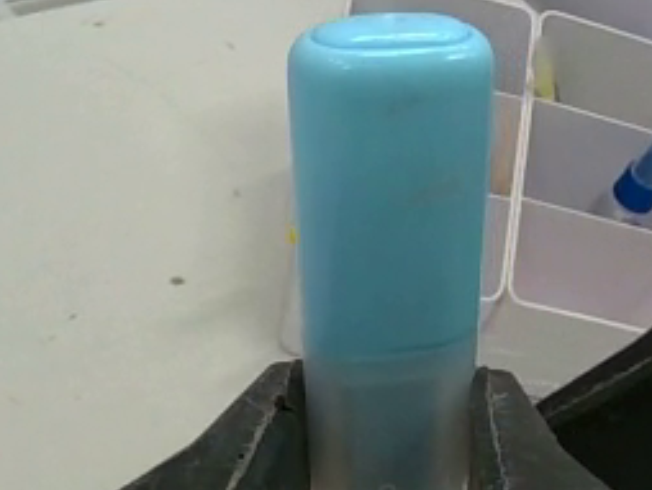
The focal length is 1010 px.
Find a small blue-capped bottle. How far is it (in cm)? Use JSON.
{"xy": [388, 88], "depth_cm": 11.1}
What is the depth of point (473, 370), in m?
0.140
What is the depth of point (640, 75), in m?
0.543
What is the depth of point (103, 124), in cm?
56.8
